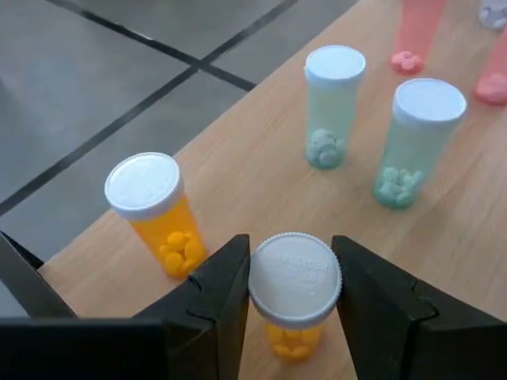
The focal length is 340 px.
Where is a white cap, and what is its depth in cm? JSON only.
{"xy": [295, 273], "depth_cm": 9.4}
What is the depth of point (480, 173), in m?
0.175
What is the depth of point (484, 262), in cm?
14.7
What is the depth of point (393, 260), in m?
0.151
